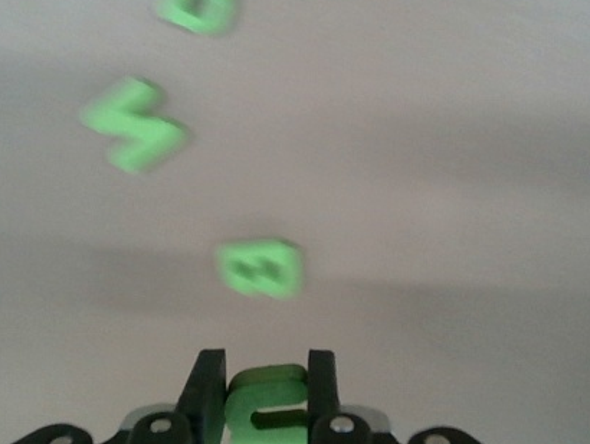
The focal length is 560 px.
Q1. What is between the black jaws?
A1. A green piece that looks like an S or a 5 is between the black jaws.

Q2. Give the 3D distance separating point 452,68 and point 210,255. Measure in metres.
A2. 0.136

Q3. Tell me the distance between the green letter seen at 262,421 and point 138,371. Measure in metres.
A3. 0.144

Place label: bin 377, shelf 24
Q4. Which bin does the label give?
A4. The label gives bin 377.

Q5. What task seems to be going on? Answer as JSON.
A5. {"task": "picking up or placing green character-shaped pieces with a gripper"}

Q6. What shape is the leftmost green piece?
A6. It has a zigzag shape.

